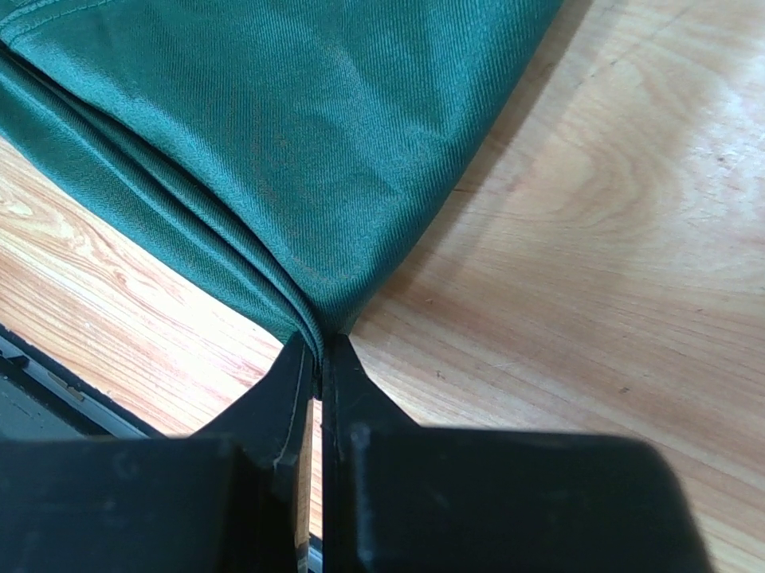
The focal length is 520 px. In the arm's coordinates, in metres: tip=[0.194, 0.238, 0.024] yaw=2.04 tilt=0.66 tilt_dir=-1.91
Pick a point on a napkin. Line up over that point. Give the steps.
Napkin: at (292, 132)
Where the gripper would land: (337, 323)
Offset right in the image: about -0.011 m
Offset up in the image: about 0.058 m
Image right, in the arm's axes = (cos(yaw), sin(yaw)) = (cos(2.04), sin(2.04)) = (-0.452, 0.892)
Image up, in the arm's axes = (-sin(yaw), cos(yaw)) = (-0.892, -0.452)
Move = offset right * image right + offset up * image up = -0.011 * (-0.452, 0.892) + 0.058 * (-0.892, -0.452) = (-0.047, -0.036) m
New position = tip + move = (0.194, 0.238) + (-0.047, -0.036) = (0.147, 0.202) m
Length of the move = sqrt((-0.047)^2 + (-0.036)^2) = 0.059 m
Lined up already (within 0.02 m)? 0.059 >= 0.02, so no
